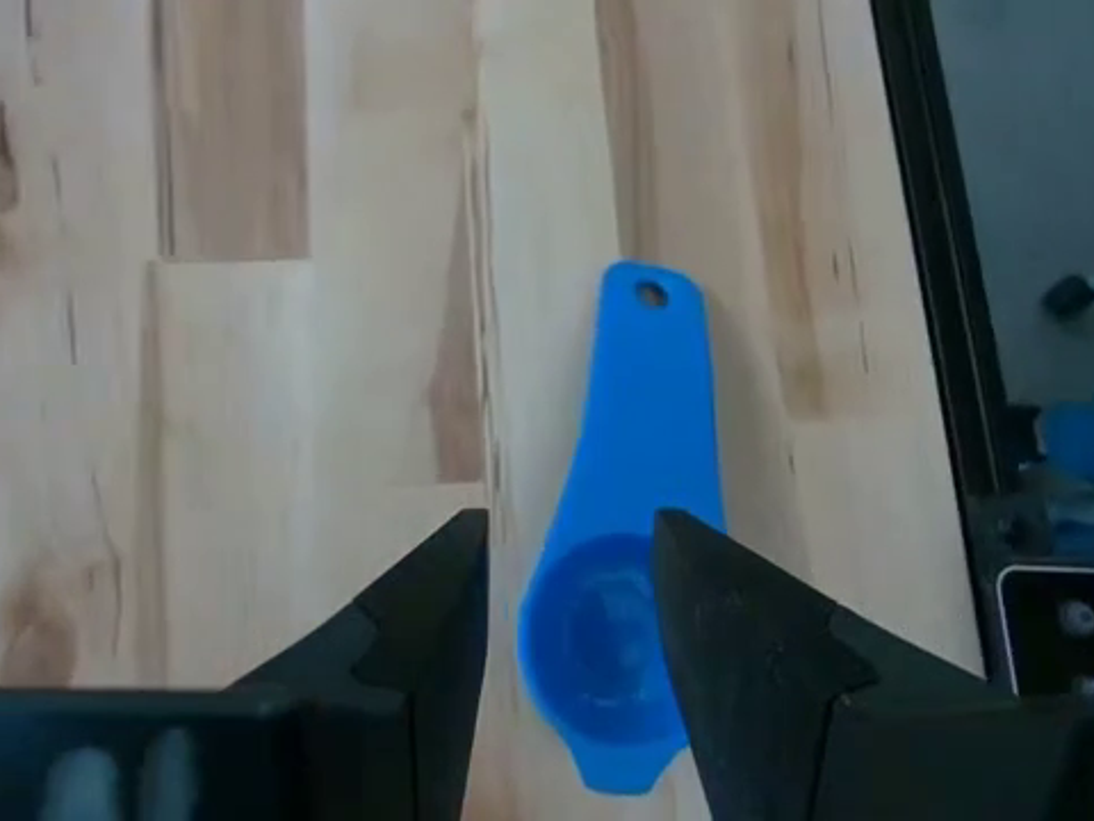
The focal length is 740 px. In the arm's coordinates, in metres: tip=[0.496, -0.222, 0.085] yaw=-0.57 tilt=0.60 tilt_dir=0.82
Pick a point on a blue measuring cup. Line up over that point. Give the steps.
Blue measuring cup: pixel (591, 660)
Where the gripper would land: (522, 563)
Gap right in the picture ≈ 0.019 m
Gap up in the picture ≈ -0.022 m
Picture right, in the arm's axes = (cos(yaw), sin(yaw)) = (cos(-0.57), sin(-0.57)) = (0.842, -0.540)
Picture up, in the arm's axes = (-sin(yaw), cos(yaw)) = (0.540, 0.842)
Move = gap right × picture right + gap up × picture up = 0.019 × (0.842, -0.540) + (-0.022) × (0.540, 0.842) = (0.004, -0.029) m
New position = tip + move = (0.496, -0.222) + (0.004, -0.029) = (0.500, -0.251) m
Length of the move = √(0.004² + (-0.029)²) = 0.029 m
Lined up to begin with (within 0.02 m)? 0.029 ≥ 0.02, so no
